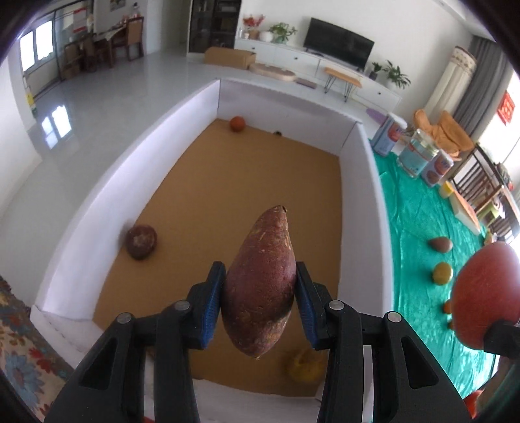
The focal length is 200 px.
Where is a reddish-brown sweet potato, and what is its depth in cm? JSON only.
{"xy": [260, 283], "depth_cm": 9.3}
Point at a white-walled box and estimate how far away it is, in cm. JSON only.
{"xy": [367, 202], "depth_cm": 22.8}
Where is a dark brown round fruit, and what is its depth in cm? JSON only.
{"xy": [141, 241], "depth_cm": 21.0}
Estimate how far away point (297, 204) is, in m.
0.307
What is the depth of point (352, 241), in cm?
24.2
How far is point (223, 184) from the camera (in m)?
0.303
